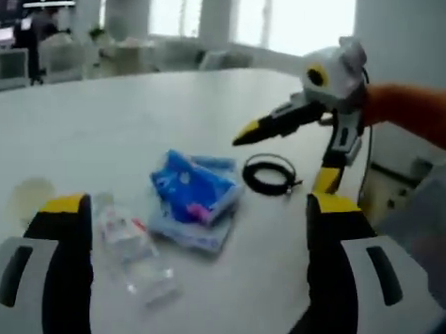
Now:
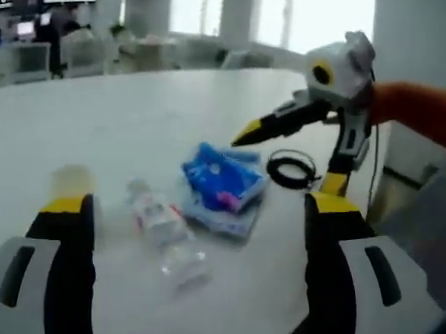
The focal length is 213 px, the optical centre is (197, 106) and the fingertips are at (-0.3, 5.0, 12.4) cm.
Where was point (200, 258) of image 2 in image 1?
[167, 276]
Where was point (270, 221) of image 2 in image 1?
[247, 231]
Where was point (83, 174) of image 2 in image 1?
[47, 186]
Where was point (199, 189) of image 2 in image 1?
[169, 200]
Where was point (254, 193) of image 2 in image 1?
[226, 204]
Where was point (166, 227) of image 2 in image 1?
[130, 243]
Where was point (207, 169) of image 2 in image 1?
[177, 178]
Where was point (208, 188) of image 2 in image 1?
[177, 199]
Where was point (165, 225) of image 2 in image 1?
[130, 240]
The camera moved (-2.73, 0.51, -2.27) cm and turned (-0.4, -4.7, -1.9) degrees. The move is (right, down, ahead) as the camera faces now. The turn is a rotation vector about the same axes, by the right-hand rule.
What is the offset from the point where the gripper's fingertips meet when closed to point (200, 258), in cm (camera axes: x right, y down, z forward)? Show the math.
In image 1: (167, 276)
Lens distortion: too large to triangulate
Estimated depth ≈ 21.0 cm
Right of the camera ≈ 0.4 cm
Down from the camera ≈ 18.5 cm
Offset = (right, down, depth) - fingertips = (0.4, 18.5, 21.0) - (-0.3, 5.0, 12.4) = (0.7, 13.5, 8.6) cm
If I closed now, would that point be between the fingertips? no
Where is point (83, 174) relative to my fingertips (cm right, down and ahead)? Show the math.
In image 1: (47, 186)
Lens distortion: too large to triangulate
Estimated depth ≈ 23.8 cm
Right of the camera ≈ -14.8 cm
Down from the camera ≈ 8.9 cm
Offset = (right, down, depth) - fingertips = (-14.8, 8.9, 23.8) - (-0.3, 5.0, 12.4) = (-14.5, 3.9, 11.4) cm
If I closed now, would that point be between the fingertips? no
